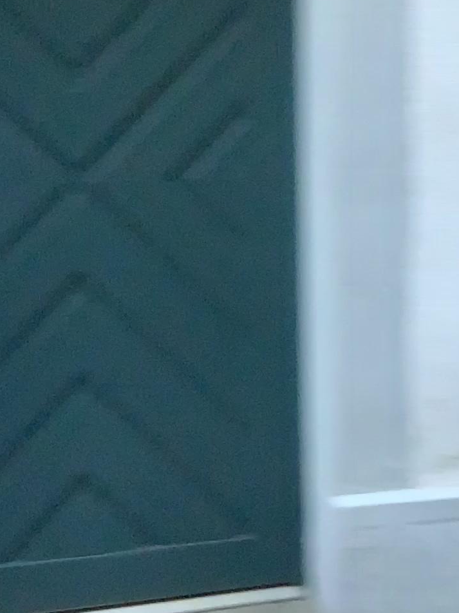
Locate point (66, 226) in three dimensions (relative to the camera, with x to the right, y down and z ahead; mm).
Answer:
(-374, -184, 2368)

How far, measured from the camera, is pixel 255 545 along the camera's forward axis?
8.40 ft

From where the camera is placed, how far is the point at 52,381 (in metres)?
2.42

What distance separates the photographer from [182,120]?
2.38 m

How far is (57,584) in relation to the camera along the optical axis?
249 cm

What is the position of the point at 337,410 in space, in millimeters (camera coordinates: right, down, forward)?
(255, 243, 2474)

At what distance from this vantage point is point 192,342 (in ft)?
8.08

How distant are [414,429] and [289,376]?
1.03ft

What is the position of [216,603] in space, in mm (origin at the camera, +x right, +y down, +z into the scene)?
(-30, 690, 2503)

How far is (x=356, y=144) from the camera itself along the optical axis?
2347 millimetres

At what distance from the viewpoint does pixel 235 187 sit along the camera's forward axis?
2.42 metres

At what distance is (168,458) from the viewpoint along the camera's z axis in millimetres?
2495

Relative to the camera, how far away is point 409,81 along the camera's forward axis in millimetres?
2216
